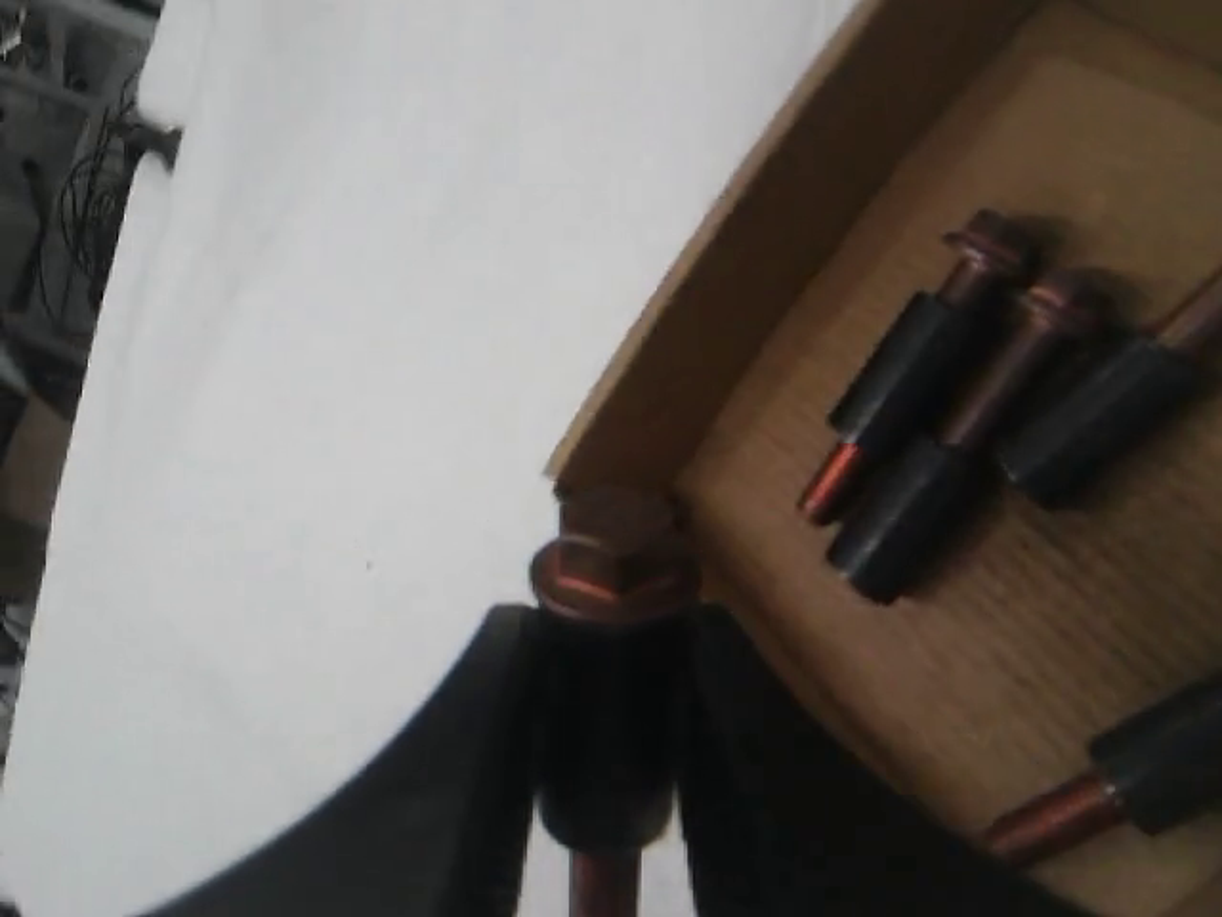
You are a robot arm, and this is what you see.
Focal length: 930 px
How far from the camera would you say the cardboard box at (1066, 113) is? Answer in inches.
Roughly 7.9 in from the viewpoint.

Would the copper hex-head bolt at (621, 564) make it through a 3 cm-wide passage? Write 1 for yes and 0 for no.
1

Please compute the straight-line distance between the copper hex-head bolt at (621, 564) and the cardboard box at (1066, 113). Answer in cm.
The distance is about 15.8 cm.

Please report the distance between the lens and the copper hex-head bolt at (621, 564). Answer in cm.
It's 10.6 cm away.

